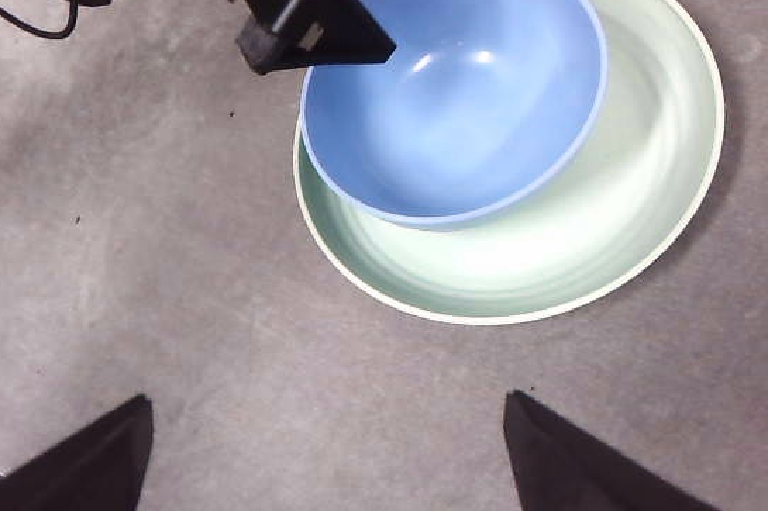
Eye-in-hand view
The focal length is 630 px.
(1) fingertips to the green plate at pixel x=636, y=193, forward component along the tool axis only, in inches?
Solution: 7.2 in
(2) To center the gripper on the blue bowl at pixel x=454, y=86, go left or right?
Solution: Right
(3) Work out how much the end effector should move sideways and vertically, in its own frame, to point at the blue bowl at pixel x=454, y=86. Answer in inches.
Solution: Right: 2.7 in, up: 1.4 in
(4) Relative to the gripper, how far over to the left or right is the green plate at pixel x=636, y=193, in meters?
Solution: Right: 0.142 m
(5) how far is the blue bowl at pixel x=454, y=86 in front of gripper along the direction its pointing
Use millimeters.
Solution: 254 mm
